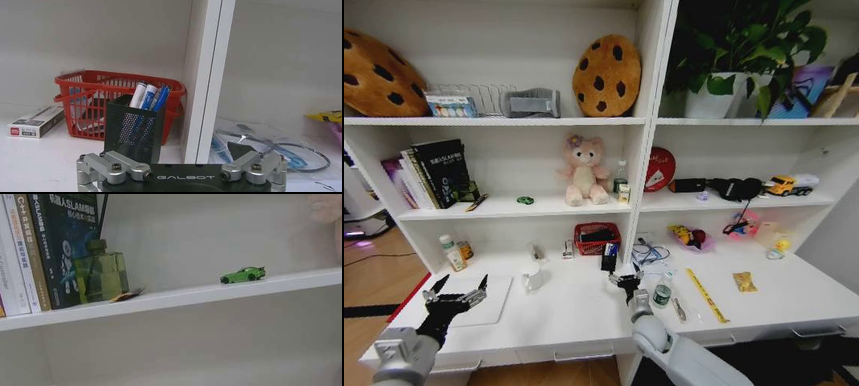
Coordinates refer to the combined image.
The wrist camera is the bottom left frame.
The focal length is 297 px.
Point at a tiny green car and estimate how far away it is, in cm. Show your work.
Position in the image: (242, 275)
Opposite edges: (220, 278), (265, 272)
Size in pixels = √((265 - 220)² + (278 - 272)²) = 45 px
True size ≈ 8.0 cm
Depth = focal length · true size / size in pixels = 297 · 8.0 / 45 = 52.8 cm
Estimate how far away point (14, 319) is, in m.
0.482
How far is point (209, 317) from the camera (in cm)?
70.7
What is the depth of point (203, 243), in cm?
67.5
